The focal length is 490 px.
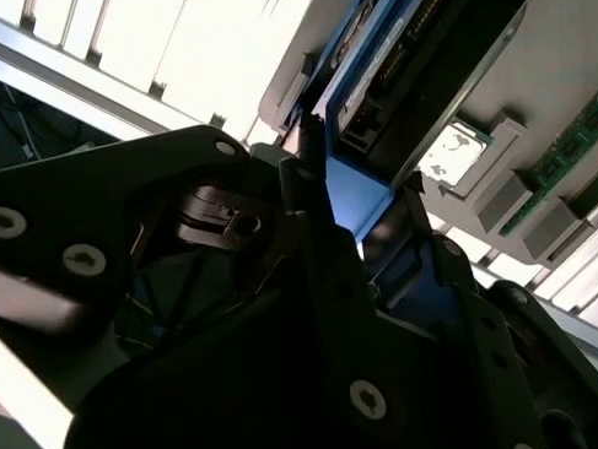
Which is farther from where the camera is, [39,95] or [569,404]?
[39,95]

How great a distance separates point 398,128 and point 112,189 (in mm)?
75

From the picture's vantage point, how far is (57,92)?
0.934 ft

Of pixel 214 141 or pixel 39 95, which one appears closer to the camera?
pixel 214 141

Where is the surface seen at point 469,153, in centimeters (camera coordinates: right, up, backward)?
(9.5, 3.9, -26.8)

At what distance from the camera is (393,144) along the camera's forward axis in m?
0.127

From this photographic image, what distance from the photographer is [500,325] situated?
93 millimetres

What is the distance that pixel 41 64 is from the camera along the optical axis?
28.0 centimetres

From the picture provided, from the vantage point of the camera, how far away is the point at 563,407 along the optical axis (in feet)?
0.318

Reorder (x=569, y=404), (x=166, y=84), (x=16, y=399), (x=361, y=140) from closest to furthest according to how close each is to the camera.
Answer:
(x=16, y=399), (x=569, y=404), (x=361, y=140), (x=166, y=84)

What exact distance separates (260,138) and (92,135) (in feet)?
3.406

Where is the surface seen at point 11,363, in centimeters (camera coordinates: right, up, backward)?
(-3.9, -1.9, -6.6)

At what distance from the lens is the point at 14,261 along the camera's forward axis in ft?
0.212

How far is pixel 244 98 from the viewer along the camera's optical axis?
28.0 cm

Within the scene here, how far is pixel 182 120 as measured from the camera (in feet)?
0.951

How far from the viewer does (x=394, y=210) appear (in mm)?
136

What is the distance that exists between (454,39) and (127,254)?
0.094 meters

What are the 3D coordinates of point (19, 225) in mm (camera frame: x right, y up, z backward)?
(-40, 0, -69)

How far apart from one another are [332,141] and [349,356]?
74 mm

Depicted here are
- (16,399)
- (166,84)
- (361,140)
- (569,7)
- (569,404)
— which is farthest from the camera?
(166,84)

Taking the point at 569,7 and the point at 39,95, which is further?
the point at 39,95

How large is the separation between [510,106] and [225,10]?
164mm
